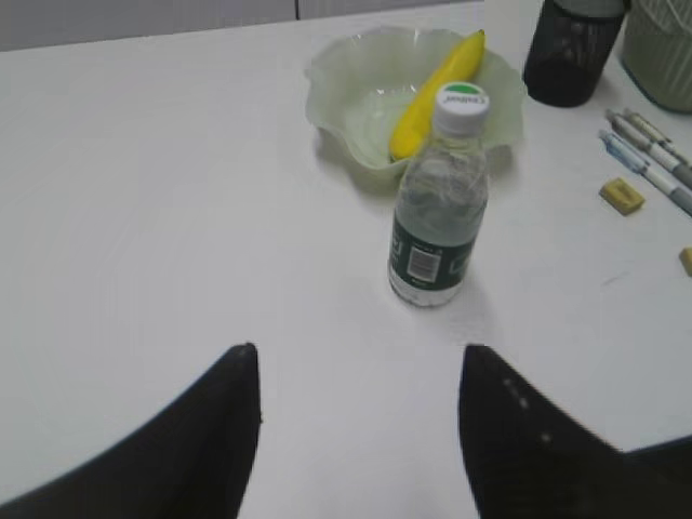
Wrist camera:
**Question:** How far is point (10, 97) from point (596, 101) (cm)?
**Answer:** 62.6

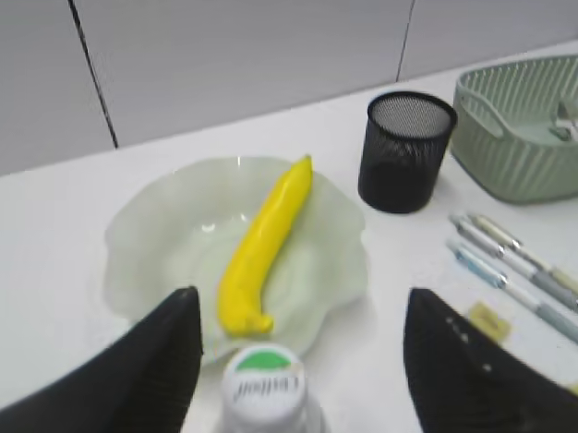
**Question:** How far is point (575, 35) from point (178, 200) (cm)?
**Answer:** 73.4

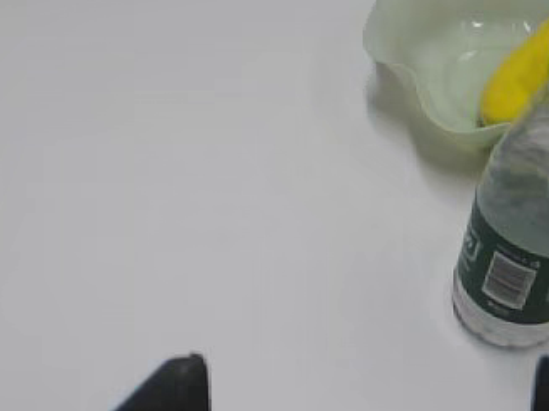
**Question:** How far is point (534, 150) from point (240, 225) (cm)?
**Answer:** 18.6

